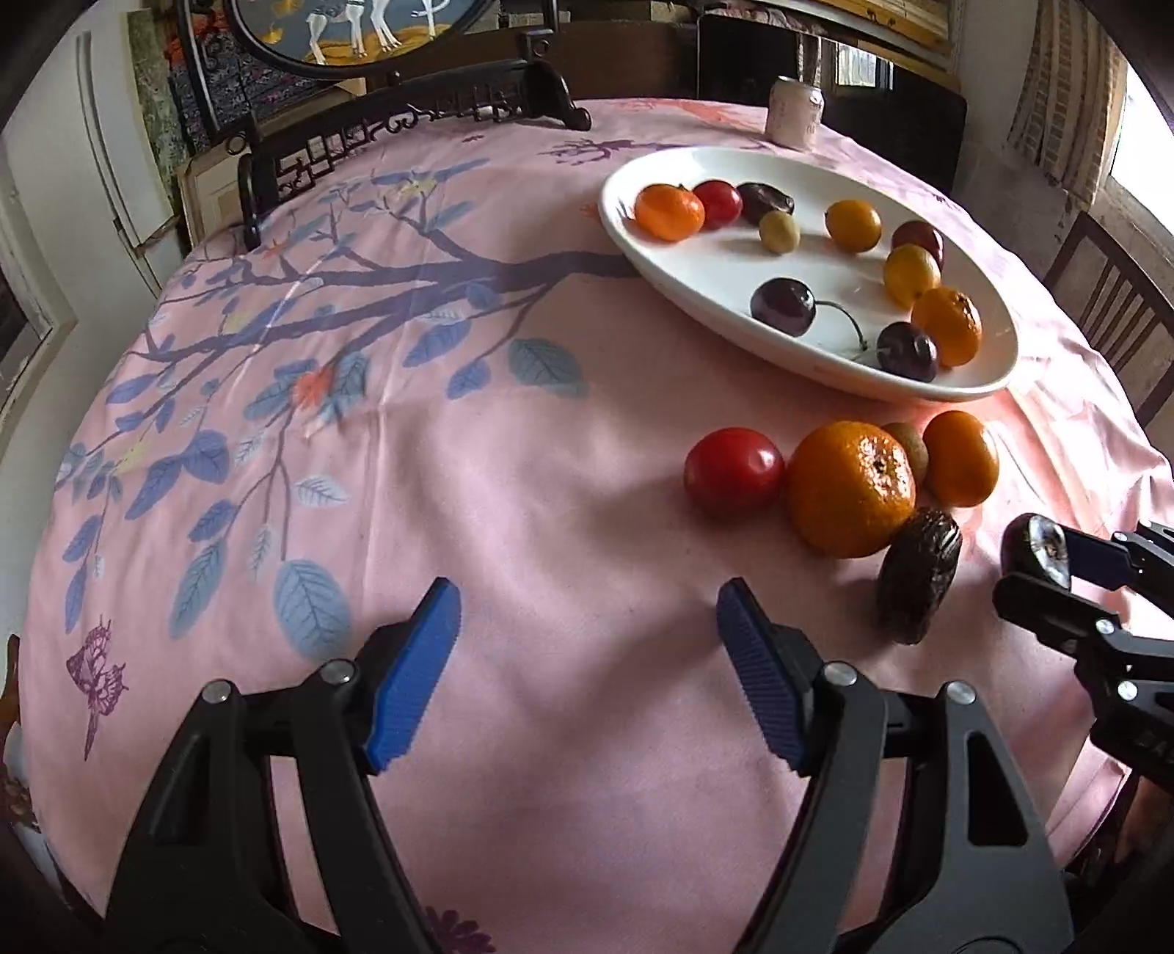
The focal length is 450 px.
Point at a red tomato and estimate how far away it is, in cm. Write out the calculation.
Position in the image: (735, 465)
Edges: (734, 428), (734, 518)
Span in pixels = 518 - 428 = 90 px
True span ≈ 2.7 cm
Depth = focal length · true span / span in pixels = 450 · 2.7 / 90 = 13.5 cm
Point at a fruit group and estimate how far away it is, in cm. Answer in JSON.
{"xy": [850, 478], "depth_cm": 11.4}
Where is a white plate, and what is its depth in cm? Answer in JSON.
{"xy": [711, 273], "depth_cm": 21.1}
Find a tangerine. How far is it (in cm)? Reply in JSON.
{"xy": [670, 213], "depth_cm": 20.9}
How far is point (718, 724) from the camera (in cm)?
10.6
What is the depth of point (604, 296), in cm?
20.6
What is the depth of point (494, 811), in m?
0.093
